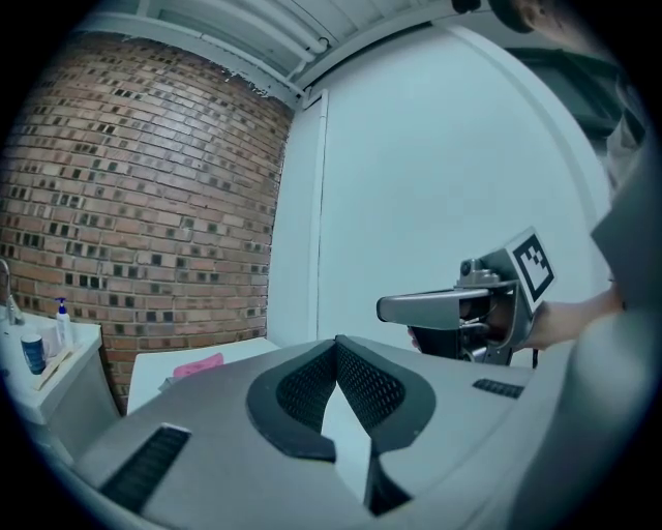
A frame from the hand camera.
What depth does the camera see pixel (238,295) at (meters)? -> It's roughly 0.739 meters from the lens.
Judging from the image, how far is pixel (405,332) from pixel (252,249) (meters)? -> roughly 0.819 meters
Please report the distance between the lens and pixel (260,168). (in meters) -> About 0.829 meters.
Which has more distance from the camera: pixel (301,184) or pixel (405,332)? -> I'd go with pixel (301,184).
Estimate the distance between the camera and pixel (252,249). (in meters) -> About 0.812 meters from the camera.
